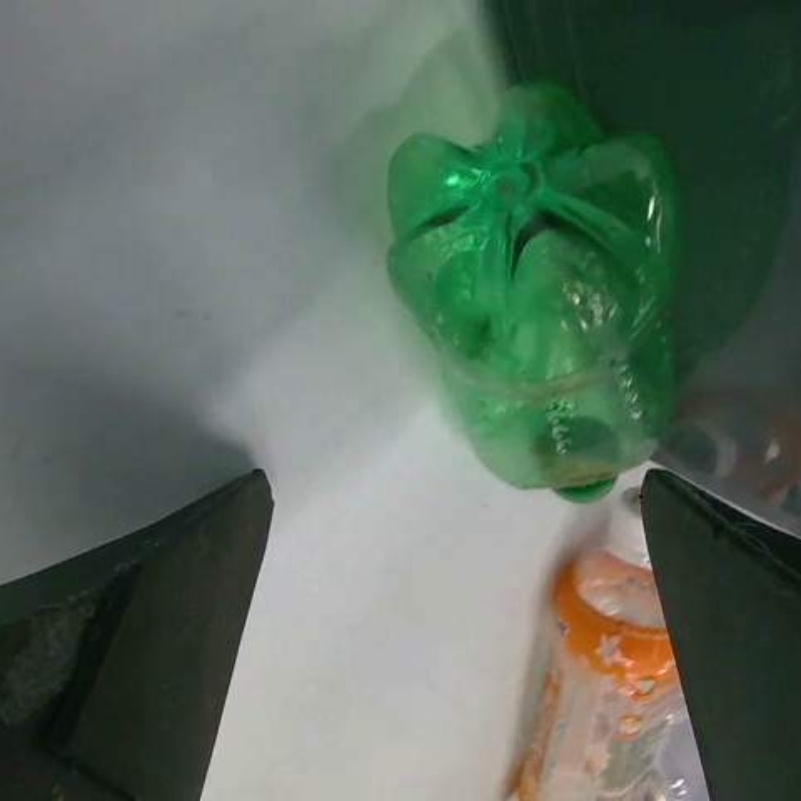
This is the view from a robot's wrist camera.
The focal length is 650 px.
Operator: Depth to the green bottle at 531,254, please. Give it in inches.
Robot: Along the camera's viewing axis, the green bottle at 531,254 is 4.7 in out.
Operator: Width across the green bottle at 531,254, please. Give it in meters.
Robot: Measured across, the green bottle at 531,254 comes to 0.056 m.
